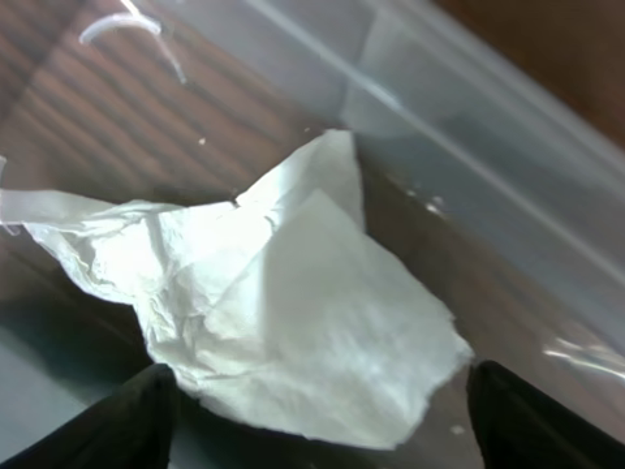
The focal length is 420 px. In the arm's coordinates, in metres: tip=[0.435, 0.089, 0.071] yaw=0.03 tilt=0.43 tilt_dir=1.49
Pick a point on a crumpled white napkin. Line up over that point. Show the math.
Crumpled white napkin: pixel (281, 319)
Where the gripper would land: (313, 328)
Gap right in the picture ≈ -0.011 m
Gap up in the picture ≈ 0.003 m
Picture right, in the arm's axes = (cos(yaw), sin(yaw)) = (cos(0.03), sin(0.03)) = (1.000, 0.030)
Picture up, in the arm's axes = (-sin(yaw), cos(yaw)) = (-0.030, 1.000)
Move = gap right · picture right + gap up · picture up = -0.011 · (1.000, 0.030) + 0.003 · (-0.030, 1.000) = (-0.011, 0.003) m
Target = tip + move = (0.435, 0.089) + (-0.011, 0.003) = (0.424, 0.092) m
Length of the move = √((-0.011)² + 0.003²) = 0.011 m
Lined up to begin with (within 0.02 m)? 0.011 < 0.02, so yes
